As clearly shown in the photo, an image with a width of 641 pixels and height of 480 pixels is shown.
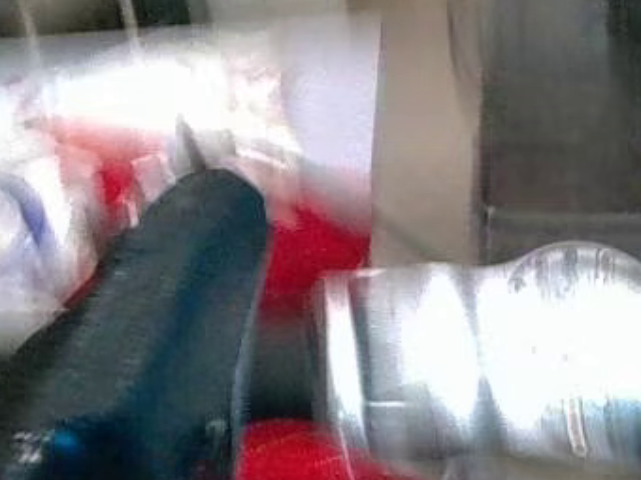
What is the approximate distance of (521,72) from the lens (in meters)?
0.81

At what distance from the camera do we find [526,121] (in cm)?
81.8

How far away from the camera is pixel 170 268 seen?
75 mm

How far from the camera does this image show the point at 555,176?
2.674 ft

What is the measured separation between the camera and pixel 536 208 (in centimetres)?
81.6

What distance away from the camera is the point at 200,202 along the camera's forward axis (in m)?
0.09

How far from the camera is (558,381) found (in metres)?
0.28

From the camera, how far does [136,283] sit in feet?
0.24

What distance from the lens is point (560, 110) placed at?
810mm
